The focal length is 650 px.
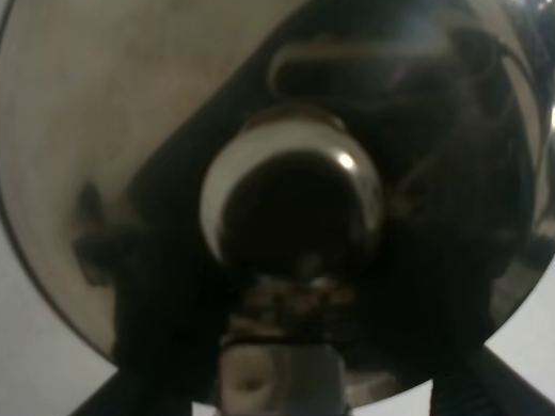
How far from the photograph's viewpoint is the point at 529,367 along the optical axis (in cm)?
18.6

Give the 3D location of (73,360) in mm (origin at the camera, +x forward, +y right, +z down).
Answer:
(198, -61, 45)

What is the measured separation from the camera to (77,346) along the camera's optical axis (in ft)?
0.65

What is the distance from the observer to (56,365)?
0.20m

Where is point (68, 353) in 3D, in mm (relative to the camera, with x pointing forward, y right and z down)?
(198, -62, 43)

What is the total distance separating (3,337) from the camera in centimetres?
19.7

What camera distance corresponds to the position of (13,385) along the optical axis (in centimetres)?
20.3

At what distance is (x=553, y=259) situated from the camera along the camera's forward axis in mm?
174

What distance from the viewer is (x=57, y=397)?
203 mm

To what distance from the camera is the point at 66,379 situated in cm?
20.1

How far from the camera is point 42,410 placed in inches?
8.08
